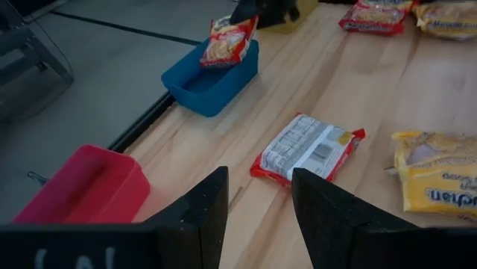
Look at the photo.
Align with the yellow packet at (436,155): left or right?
right

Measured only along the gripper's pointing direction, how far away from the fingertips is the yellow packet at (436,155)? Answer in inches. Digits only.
7.0

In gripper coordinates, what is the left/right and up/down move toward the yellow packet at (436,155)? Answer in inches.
9.2 to the right, 2.7 down

